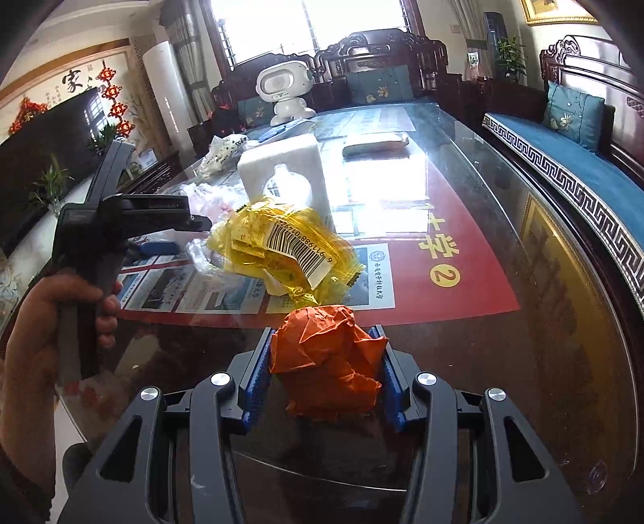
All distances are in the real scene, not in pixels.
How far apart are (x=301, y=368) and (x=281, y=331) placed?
0.017 m

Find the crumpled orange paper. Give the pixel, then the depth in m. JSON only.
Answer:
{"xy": [326, 355], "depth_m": 0.089}

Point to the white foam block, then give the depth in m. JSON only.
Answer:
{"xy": [286, 165], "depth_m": 0.223}

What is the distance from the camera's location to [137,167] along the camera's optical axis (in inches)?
63.08

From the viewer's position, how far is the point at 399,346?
0.459ft

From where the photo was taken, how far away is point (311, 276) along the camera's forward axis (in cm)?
15.6

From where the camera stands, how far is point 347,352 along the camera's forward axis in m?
0.093

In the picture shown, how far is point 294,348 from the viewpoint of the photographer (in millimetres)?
93

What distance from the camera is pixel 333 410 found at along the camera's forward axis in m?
0.091

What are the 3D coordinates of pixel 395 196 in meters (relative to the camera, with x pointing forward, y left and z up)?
(0.269, -0.086, 0.086)

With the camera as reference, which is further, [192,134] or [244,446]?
[192,134]

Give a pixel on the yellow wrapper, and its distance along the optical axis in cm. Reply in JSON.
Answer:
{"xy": [282, 250], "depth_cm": 16.0}

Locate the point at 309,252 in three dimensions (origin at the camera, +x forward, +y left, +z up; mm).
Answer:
(156, 7, 12)

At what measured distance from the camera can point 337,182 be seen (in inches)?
12.97

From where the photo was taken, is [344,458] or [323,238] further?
[323,238]

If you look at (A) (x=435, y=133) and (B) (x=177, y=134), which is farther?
(B) (x=177, y=134)

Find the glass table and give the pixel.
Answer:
(543, 323)

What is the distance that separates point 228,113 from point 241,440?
2233mm

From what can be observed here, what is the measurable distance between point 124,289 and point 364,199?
348 millimetres

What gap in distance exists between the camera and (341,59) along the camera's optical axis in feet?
4.917

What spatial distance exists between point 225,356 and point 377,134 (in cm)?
45.0
